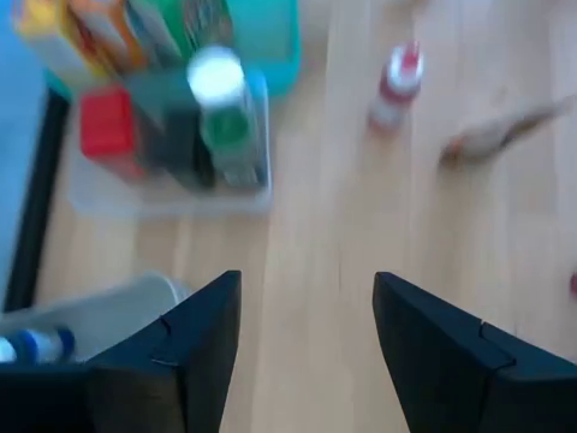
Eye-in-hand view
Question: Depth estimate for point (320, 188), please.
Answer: approx. 40.5 centimeters

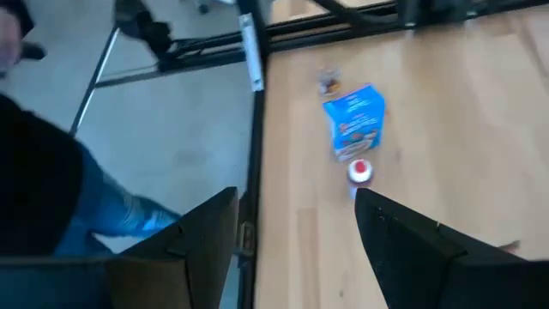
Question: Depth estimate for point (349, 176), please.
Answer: approx. 37.6 centimeters

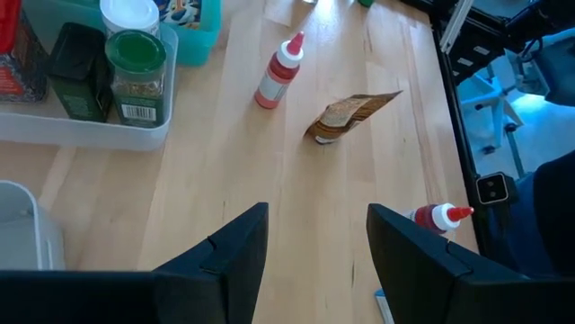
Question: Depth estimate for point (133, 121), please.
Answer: approx. 29.2 centimeters

